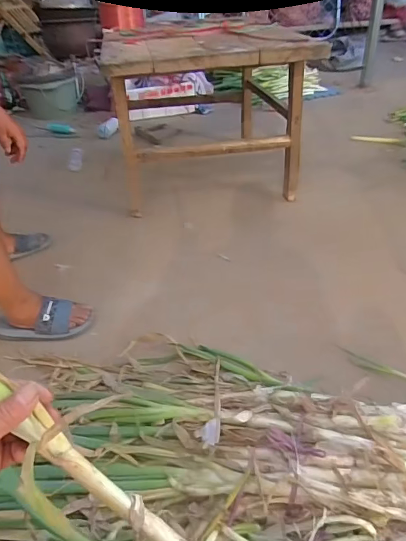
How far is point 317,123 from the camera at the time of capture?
203.2 centimetres

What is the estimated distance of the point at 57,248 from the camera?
4.878ft

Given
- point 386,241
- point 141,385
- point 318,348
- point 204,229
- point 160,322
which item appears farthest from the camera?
point 204,229

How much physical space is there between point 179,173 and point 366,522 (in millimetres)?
1460

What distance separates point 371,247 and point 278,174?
58.1cm

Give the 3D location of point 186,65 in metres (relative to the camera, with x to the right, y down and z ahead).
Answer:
(-0.047, -0.579, 1.168)

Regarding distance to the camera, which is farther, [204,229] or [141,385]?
[204,229]

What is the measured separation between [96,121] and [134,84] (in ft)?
1.326

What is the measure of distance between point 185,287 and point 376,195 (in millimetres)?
883

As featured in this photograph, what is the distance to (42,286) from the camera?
1.205 meters

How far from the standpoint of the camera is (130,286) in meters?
1.245

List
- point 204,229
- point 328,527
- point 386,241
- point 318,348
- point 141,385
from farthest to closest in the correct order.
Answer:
point 204,229, point 386,241, point 318,348, point 141,385, point 328,527

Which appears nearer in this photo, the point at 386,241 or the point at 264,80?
the point at 386,241

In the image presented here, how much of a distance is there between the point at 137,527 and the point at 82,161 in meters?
1.967

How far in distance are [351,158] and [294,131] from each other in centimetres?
47.5

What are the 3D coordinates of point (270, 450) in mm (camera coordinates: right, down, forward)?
(113, 300, 690)

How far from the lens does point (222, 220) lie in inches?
61.60

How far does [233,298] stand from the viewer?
1205 millimetres

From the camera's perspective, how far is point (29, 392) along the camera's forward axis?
0.316 m

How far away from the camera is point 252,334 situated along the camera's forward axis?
3.684ft

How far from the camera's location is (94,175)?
1993mm

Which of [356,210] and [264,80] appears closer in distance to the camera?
[356,210]

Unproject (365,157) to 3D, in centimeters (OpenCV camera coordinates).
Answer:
(69.8, -48.8, 178.1)
